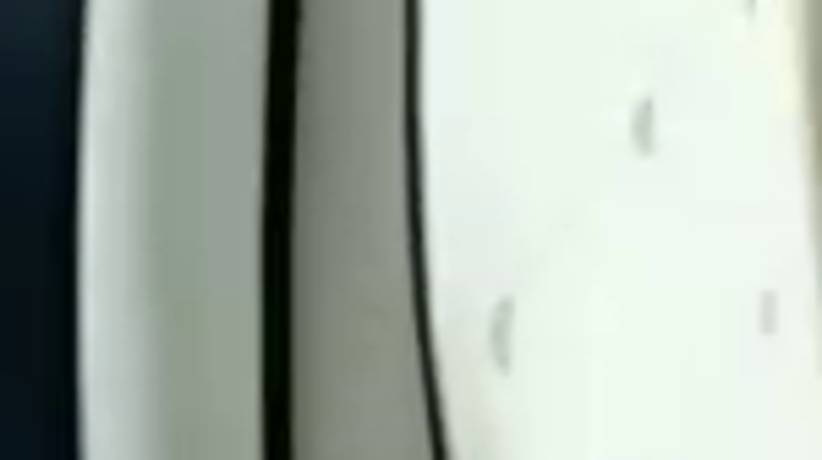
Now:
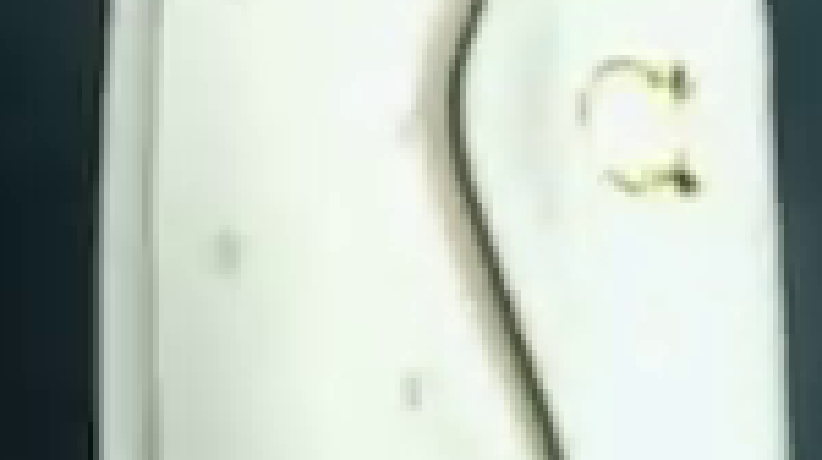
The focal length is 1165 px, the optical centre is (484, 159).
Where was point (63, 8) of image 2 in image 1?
out of view
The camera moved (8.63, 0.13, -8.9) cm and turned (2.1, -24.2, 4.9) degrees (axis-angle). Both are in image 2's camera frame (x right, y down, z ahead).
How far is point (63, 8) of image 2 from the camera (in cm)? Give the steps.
Match in image 1: out of view, so can't triangulate
Depth by eye ≈ 23.2 cm
